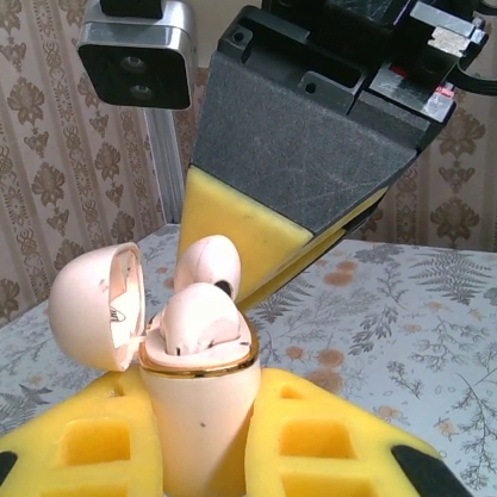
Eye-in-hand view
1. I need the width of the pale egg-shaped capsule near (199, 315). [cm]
1.4 centimetres
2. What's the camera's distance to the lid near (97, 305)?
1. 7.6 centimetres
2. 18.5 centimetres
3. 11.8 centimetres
1.
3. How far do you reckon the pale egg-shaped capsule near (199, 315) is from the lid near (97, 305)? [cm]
1.8 centimetres
